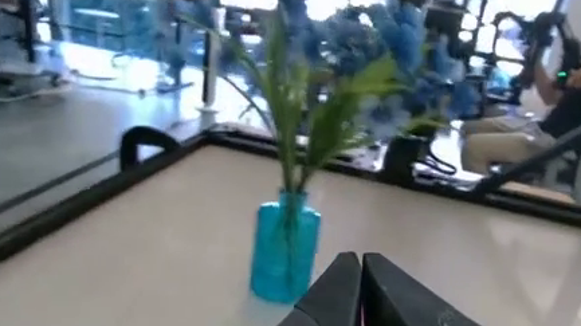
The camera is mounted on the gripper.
**Not the length, the width: how wide is the blue vase in inches? Digits only.**
2.4

**Tell me the distance from the viewpoint to the blue vase. I need it in inches. Digits only.**
16.5

**The blue vase — real length in inches? Digits only.**
4.3

